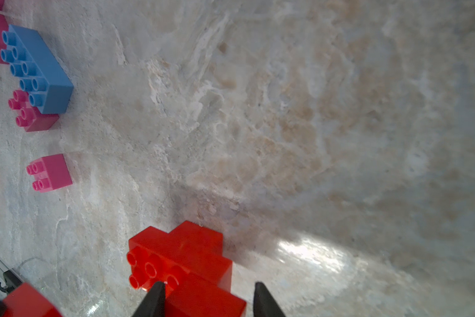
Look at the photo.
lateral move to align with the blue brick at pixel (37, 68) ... 142mm left
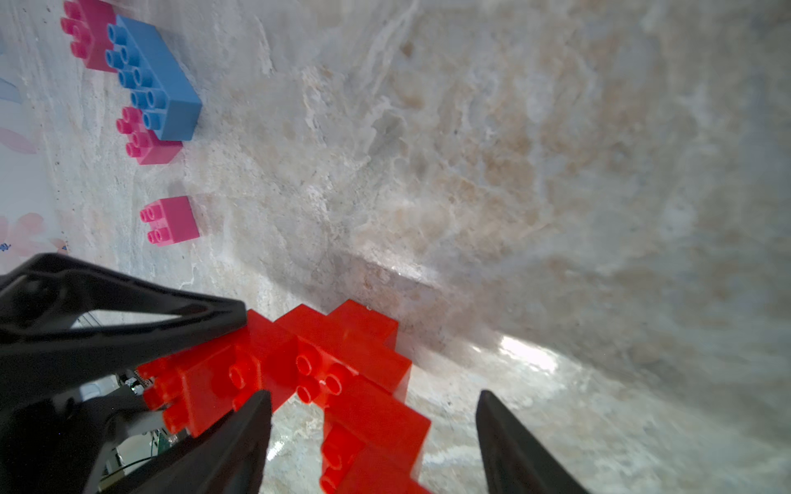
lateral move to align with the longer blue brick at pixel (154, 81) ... 135mm left
